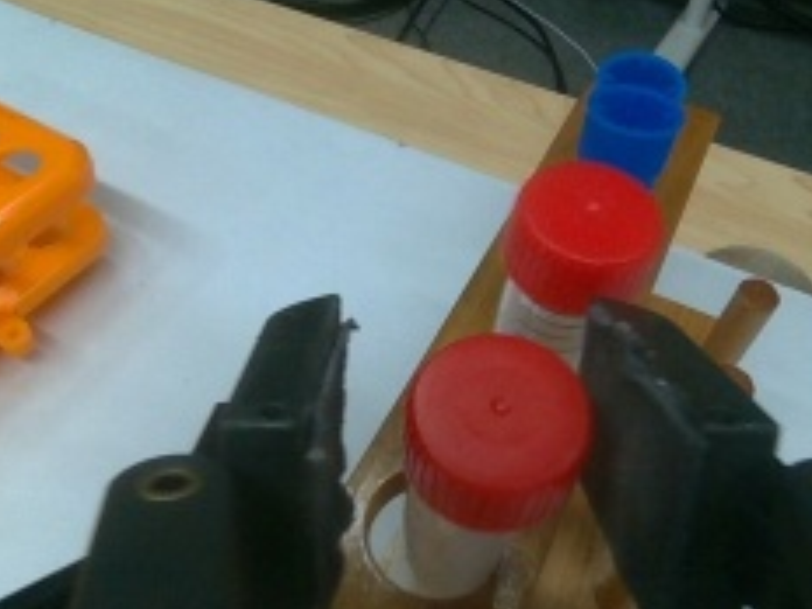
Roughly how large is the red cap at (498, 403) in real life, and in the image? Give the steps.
Real size ≈ 1.9 cm
Edges: (498, 334), (498, 530)
Size in pixels = 530 - 334 = 196 px
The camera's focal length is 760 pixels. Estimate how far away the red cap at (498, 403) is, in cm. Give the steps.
Depth = focal length · real size / size in pixels = 760 · 1.9 / 196 = 7.4 cm
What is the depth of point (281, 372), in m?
0.083
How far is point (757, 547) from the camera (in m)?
0.071
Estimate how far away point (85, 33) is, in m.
0.371
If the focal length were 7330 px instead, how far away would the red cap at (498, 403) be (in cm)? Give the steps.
Depth = focal length · real size / size in pixels = 7330 · 1.9 / 196 = 71.1 cm
